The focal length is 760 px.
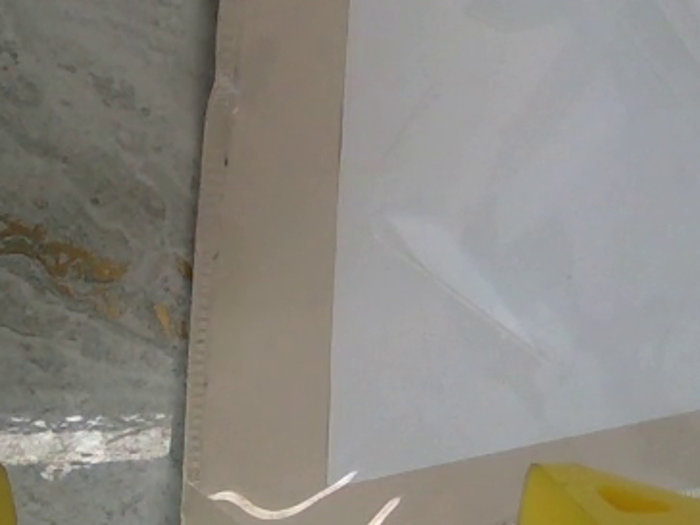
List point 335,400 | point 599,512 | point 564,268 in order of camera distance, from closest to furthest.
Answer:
point 599,512, point 335,400, point 564,268

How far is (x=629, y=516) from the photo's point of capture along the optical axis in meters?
0.079

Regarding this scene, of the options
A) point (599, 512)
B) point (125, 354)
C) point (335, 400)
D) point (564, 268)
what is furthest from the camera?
point (564, 268)

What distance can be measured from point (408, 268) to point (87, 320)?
64 mm

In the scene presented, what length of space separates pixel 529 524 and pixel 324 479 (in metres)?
0.067

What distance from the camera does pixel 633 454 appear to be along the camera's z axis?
201 mm

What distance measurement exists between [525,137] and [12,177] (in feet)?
0.334

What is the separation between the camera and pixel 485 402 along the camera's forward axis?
0.172 m

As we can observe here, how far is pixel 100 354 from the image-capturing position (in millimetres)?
126

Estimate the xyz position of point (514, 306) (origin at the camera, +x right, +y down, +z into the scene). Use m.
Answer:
(0.035, 0.009, 0.170)

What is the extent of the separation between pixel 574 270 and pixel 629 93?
0.041m

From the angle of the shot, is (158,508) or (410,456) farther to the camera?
(410,456)

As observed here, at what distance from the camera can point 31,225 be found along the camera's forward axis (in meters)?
0.115

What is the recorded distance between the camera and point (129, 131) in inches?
4.71

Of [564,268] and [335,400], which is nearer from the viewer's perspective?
[335,400]

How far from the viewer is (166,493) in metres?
0.138

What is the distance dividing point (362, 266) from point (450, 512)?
6.4 centimetres

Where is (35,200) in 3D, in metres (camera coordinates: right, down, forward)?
(-0.050, -0.010, 0.115)

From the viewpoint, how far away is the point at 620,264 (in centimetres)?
18.3

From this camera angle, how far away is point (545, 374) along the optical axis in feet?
0.588

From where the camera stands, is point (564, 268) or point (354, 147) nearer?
point (354, 147)

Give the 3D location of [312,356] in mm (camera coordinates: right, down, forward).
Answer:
(-8, 18, 147)
